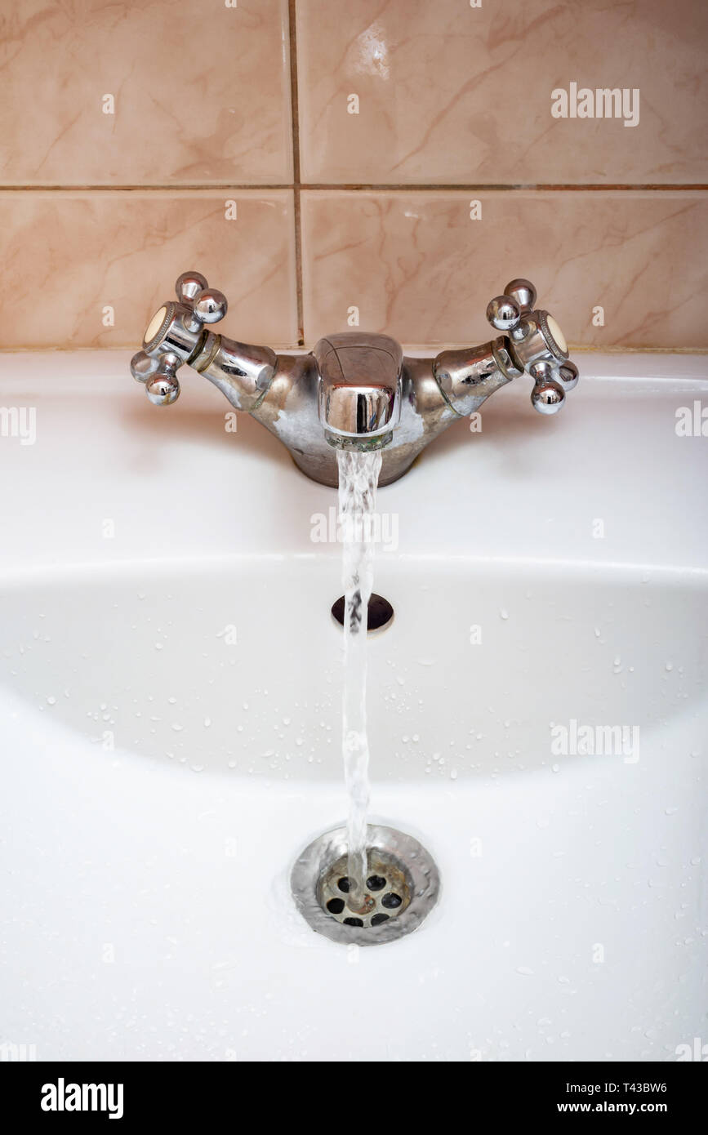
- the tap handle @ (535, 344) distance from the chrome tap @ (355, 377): 3.3 inches
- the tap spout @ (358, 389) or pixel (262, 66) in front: the tap spout @ (358, 389)
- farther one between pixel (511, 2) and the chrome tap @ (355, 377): pixel (511, 2)
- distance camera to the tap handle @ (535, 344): 21.6 inches
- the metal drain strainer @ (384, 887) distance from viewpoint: 22.9 inches
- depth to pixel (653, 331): 26.1 inches
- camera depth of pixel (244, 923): 21.9 inches
